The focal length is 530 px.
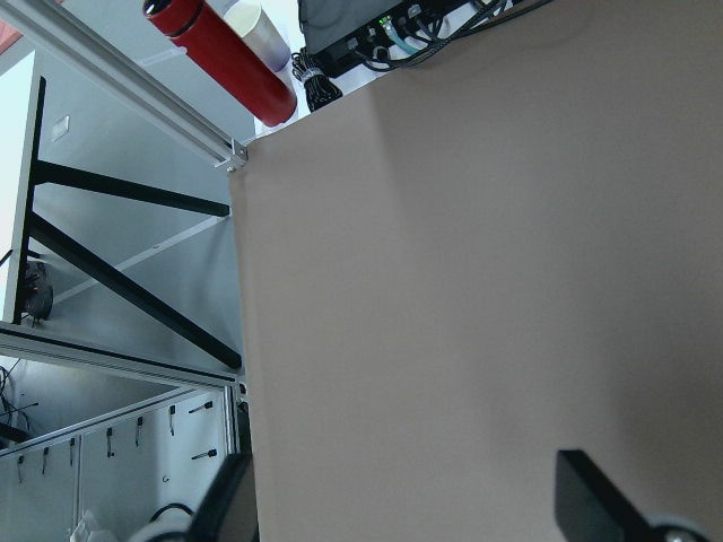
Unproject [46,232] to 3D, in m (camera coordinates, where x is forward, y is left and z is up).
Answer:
(1.159, 0.696, 0.092)

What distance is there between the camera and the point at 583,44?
0.506 m

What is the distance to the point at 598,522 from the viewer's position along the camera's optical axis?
4.27 inches

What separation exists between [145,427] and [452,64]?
4.998ft

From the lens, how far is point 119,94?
524mm

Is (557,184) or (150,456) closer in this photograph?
(557,184)

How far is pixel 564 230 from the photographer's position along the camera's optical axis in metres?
0.467

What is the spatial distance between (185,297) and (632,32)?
1692mm

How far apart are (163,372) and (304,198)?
87.9 centimetres

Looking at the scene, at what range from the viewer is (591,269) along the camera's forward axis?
445 millimetres

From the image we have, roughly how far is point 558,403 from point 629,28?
0.352 metres

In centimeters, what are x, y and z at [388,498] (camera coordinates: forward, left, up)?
(45.6, -2.3, -19.5)

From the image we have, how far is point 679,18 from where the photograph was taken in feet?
1.542

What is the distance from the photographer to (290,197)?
0.624 m

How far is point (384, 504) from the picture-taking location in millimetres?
456

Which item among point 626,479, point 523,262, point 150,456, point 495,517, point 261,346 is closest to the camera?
point 626,479

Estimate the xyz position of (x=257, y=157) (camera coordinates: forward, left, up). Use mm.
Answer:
(661, 132, 146)

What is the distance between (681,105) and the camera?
0.452 metres

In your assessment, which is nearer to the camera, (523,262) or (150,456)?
(523,262)

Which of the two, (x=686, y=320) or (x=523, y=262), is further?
(x=523, y=262)

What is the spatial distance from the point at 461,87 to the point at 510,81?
0.051m

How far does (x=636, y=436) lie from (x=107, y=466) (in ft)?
5.631

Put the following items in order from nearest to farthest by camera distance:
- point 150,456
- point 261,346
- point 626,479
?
point 626,479 → point 261,346 → point 150,456
